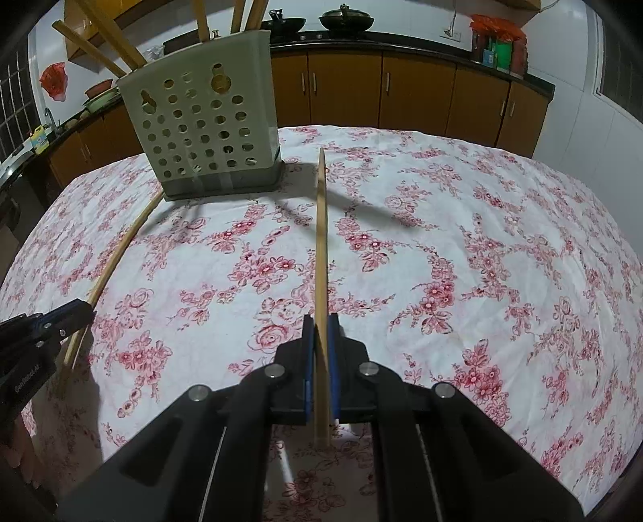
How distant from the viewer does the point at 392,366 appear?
11.6 centimetres

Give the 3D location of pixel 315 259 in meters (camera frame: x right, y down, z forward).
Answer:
(-0.003, -0.002, 0.163)

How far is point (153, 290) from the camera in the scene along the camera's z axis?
0.150m

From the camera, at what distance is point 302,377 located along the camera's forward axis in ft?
0.254

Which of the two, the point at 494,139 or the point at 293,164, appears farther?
the point at 494,139

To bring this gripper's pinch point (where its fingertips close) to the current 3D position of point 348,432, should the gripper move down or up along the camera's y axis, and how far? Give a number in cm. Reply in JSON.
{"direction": "down", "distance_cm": 4.4}

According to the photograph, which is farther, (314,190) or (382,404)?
(314,190)

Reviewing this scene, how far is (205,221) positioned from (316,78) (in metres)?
1.244

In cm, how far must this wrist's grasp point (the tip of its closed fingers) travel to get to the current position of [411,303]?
5.6

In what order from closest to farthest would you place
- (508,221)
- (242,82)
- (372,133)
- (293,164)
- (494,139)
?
(242,82) → (508,221) → (293,164) → (372,133) → (494,139)

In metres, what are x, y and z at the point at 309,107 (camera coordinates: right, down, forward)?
(-0.058, -0.844, 1.164)

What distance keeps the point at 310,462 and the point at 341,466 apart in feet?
0.047

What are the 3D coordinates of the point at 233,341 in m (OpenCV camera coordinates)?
(-0.048, 0.045, 0.128)

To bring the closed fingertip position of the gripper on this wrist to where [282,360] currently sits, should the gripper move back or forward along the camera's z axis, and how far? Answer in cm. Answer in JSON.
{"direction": "back", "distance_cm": 4.3}

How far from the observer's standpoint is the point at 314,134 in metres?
0.299

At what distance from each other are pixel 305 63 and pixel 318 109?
28.3 centimetres

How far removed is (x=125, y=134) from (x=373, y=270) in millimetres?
1973

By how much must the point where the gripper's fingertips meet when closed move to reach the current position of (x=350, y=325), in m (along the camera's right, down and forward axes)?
(0.016, -0.002, 0.004)

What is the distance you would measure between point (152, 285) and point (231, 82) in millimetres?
161

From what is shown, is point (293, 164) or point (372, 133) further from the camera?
point (372, 133)

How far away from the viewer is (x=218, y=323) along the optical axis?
135mm

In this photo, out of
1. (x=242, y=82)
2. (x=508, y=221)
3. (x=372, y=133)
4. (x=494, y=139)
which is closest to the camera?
(x=242, y=82)

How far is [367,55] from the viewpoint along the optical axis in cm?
90.4

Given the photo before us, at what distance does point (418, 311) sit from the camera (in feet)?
0.444

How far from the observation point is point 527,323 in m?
0.120

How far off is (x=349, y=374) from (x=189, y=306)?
0.374 ft

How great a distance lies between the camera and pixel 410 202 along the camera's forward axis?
20.3 cm
